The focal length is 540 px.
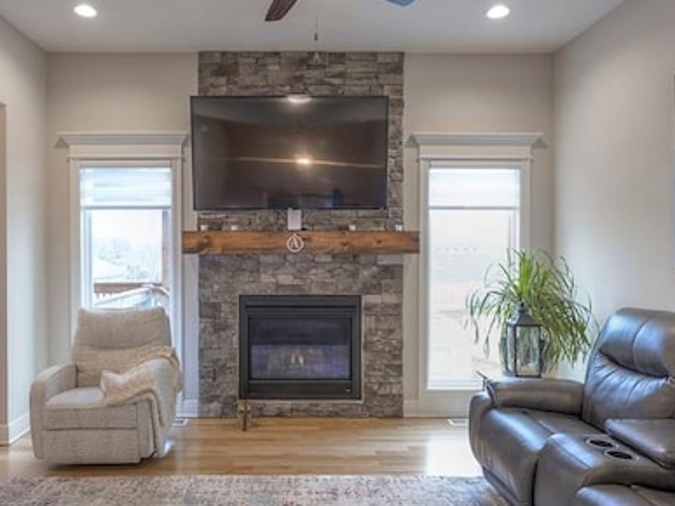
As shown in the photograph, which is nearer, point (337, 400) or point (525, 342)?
point (525, 342)

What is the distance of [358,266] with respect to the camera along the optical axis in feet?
15.0

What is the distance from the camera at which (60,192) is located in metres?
4.48

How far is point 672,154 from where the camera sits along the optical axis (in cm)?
324

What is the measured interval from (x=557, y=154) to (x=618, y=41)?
1056mm

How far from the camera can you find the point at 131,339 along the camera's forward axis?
3939 millimetres

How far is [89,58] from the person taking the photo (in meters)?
4.47

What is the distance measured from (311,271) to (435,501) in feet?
6.95

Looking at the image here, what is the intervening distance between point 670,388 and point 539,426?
2.04 ft

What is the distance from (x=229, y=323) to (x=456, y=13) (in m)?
2.95

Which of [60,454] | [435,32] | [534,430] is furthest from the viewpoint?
[435,32]

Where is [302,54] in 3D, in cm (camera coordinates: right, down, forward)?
(-30, -166, 453)

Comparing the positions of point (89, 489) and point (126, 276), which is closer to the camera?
point (89, 489)

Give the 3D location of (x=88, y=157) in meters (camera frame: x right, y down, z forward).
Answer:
(-2.10, -0.80, 4.47)

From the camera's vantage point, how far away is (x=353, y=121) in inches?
170

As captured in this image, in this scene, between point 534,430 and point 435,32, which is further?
point 435,32

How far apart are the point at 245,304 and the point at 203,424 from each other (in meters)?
1.02

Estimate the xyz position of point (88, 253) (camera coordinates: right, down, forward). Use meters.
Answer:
(-2.15, 0.01, 4.55)

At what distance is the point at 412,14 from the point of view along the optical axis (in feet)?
12.6

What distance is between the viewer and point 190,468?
3.43m

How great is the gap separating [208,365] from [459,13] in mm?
3340

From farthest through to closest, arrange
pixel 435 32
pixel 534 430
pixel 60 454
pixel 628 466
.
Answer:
pixel 435 32 → pixel 60 454 → pixel 534 430 → pixel 628 466

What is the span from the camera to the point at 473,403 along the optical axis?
10.7ft
